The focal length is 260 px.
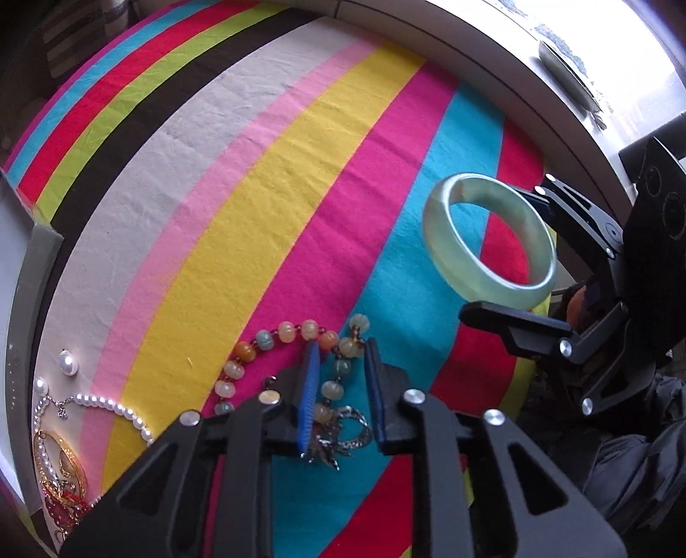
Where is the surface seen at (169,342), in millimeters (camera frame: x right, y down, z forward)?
(-88, 30, 111)

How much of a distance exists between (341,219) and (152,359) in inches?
5.08

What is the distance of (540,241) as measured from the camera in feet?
0.366

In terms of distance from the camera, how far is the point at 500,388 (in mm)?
154

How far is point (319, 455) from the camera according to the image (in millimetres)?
119

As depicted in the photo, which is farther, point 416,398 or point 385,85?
point 385,85

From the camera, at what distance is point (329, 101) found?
15.6 cm

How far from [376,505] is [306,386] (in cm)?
11.6

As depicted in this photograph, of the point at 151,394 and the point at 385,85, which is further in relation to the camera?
the point at 385,85

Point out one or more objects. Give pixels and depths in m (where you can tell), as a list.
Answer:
- beaded bracelet (279, 344)
- striped cloth (257, 180): 0.136 m

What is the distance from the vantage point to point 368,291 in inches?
5.55

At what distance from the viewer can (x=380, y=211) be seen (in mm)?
150

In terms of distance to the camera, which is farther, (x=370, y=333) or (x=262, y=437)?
(x=370, y=333)

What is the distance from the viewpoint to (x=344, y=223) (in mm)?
144

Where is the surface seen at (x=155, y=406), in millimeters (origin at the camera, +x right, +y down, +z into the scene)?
(-100, 66, 103)

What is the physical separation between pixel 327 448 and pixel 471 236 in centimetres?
16.0

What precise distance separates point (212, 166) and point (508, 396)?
0.252 m

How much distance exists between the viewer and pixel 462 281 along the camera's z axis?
0.096 m
